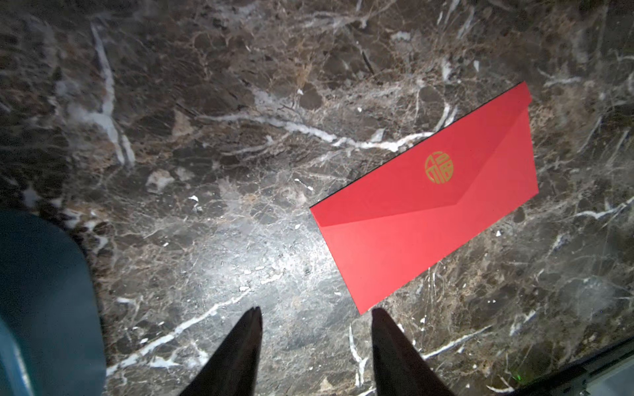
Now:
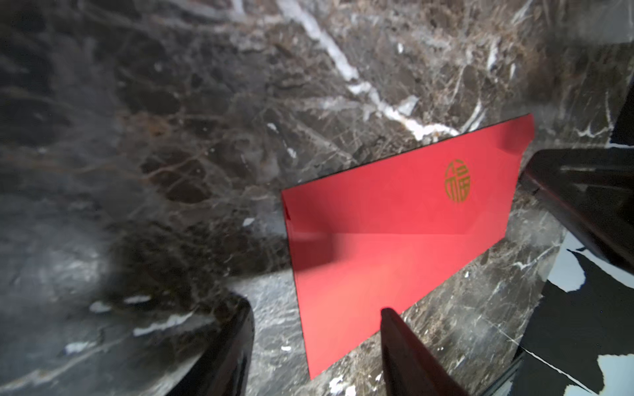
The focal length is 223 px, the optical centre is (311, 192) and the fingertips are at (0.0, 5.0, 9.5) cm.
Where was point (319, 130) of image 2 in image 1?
[322, 172]
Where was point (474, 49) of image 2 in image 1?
[424, 76]
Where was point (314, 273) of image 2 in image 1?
[342, 248]
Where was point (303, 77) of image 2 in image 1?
[306, 152]
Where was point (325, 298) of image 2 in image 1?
[355, 262]
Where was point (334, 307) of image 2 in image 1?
[363, 268]
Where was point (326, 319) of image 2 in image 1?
[359, 275]
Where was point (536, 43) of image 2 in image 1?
[498, 32]
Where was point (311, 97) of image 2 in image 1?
[313, 158]
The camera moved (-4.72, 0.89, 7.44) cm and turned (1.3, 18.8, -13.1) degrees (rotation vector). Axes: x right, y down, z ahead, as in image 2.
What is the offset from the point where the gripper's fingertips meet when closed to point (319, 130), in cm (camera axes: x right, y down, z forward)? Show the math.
Match in image 1: (322, 172)
Lens distortion: small
With the camera's turn undone = (322, 172) rotated by (-1.3, -18.8, 13.1) degrees = (252, 171)
Shift in x = 252 - 319 = -67 px
Pixels from centre = 252 - 311 = -59 px
Depth = (focal length · move right - pixels from centre · move ahead) / shift = (223 · (-4.72) - (-59) · 7.44) / (-67) = (-1052.56 - (-438.96)) / (-67) = -613.6 / (-67) = 9.2 cm
Right of the camera = (x - centre x) · depth / focal length = (319 - 311) · 9.2 / 223 = 0.3 cm
Down from the camera = (y - centre y) · depth / focal length = (130 - 192) · 9.2 / 223 = -2.6 cm
From the fingertips = (right, down, depth) - fingertips = (0.3, -2.6, 9.2) - (0.0, 5.0, 9.5) = (0.3, -7.6, -0.3) cm
Would closing now pinch that exact spot? no
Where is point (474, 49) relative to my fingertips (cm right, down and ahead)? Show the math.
Match in image 1: (424, 76)
Lens distortion: small
With the camera's turn undone = (424, 76) rotated by (-1.3, -18.8, 13.1) degrees = (362, 112)
Shift in x = 362 - 474 = -112 px
Pixels from centre = 362 - 311 = 51 px
Depth = (focal length · move right - pixels from centre · move ahead) / shift = (223 · (-4.72) - 51 · 7.44) / (-112) = (-1052.56 - 379.44) / (-112) = -1432 / (-112) = 12.8 cm
Right of the camera ≈ 9.4 cm
Down from the camera ≈ -7.7 cm
From the fingertips = (right, down, depth) - fingertips = (9.4, -7.7, 12.8) - (0.0, 5.0, 9.5) = (9.4, -12.7, 3.3) cm
Would closing now pinch that exact spot? no
